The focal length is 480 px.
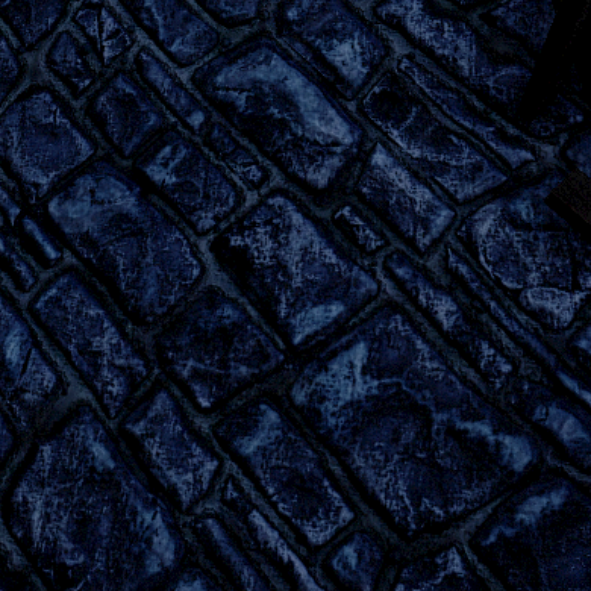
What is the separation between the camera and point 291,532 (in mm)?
2522

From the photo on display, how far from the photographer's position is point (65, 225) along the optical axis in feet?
10.5

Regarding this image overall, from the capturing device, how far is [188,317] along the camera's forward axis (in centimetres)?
290

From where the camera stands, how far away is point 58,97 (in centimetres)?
343

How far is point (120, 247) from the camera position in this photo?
309 centimetres

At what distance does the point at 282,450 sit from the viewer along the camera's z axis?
2619 millimetres

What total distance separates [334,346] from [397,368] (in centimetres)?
37

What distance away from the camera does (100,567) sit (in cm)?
271

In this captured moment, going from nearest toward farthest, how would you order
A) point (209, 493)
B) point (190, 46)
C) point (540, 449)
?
point (540, 449), point (209, 493), point (190, 46)

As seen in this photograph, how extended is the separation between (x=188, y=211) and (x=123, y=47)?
4.24ft

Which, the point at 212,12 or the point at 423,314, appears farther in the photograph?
the point at 212,12

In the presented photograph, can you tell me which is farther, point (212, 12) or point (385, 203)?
point (212, 12)

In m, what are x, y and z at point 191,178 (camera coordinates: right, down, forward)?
(-0.63, -0.72, 3.08)

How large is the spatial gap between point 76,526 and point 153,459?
0.60 metres

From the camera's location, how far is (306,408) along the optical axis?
2638 mm

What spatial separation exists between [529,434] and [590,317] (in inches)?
26.6

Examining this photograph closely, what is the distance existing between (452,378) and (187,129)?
7.25 ft

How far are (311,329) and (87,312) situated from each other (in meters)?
1.41

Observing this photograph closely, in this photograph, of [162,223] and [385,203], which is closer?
[385,203]

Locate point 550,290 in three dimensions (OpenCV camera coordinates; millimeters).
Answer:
(1342, -22, 2480)

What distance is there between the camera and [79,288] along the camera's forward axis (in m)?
3.10

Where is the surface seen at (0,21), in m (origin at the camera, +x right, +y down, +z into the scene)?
(-2.09, -1.94, 3.67)

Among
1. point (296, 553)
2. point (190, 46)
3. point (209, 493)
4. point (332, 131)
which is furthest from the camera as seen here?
point (190, 46)
